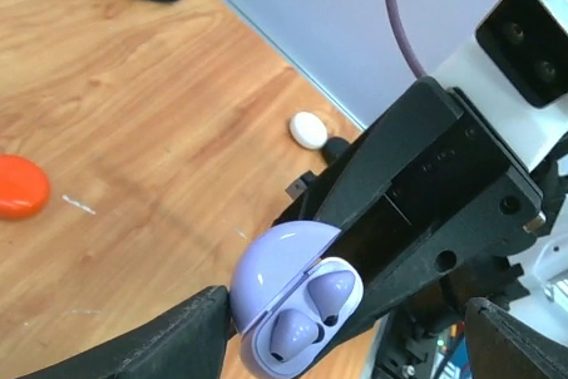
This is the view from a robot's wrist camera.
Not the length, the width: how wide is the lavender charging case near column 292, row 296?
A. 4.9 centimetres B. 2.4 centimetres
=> A
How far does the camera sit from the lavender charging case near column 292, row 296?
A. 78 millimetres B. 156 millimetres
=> B
